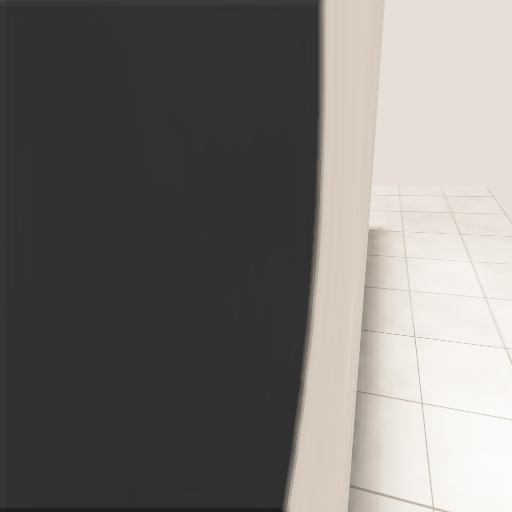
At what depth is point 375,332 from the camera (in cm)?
136.2

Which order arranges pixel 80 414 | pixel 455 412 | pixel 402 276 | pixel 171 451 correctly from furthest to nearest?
pixel 402 276
pixel 455 412
pixel 171 451
pixel 80 414

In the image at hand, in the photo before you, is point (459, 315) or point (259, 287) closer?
point (259, 287)

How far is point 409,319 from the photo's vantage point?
1406 mm

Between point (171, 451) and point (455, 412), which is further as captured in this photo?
point (455, 412)

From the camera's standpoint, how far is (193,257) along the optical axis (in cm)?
8.9

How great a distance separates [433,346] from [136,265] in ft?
4.68

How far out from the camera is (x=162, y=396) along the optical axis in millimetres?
79

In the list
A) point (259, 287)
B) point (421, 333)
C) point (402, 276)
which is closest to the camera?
point (259, 287)

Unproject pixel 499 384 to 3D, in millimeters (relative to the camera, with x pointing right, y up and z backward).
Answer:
(791, -417, -1108)

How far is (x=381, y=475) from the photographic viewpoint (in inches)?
35.90

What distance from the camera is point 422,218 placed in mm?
2172

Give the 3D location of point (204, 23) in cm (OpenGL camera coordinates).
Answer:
(-1.3, 5.8, -8.6)

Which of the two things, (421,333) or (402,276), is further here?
(402,276)

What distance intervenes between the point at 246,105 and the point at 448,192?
2.78 meters

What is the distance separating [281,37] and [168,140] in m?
0.11

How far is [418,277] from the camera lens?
164.5 centimetres

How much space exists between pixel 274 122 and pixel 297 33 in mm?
66

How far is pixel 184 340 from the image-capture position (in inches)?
3.43

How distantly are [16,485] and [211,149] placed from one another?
8.0cm

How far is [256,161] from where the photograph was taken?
13.1cm

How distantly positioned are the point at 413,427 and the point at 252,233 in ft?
3.70

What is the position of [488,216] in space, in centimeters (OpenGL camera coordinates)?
(143.4, 24.4, -210.5)
